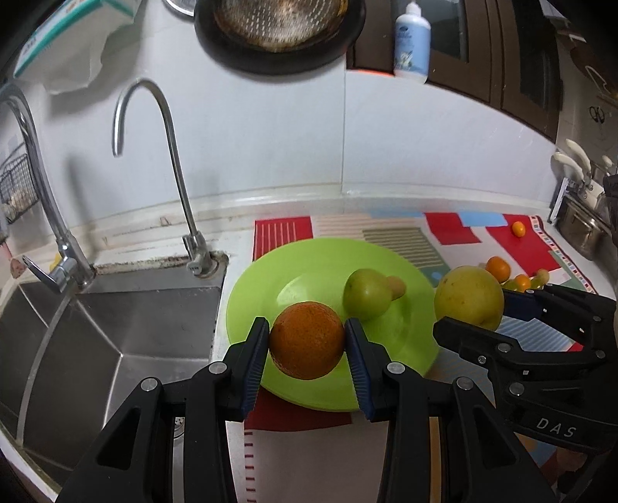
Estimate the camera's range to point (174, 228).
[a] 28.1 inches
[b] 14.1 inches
b
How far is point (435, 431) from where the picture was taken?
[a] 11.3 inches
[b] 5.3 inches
b
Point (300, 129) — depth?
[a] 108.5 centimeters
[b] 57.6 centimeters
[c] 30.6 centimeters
c
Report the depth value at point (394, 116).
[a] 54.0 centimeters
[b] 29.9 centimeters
b
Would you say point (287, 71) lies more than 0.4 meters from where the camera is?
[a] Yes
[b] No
b
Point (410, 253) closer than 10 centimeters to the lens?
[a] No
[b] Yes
a
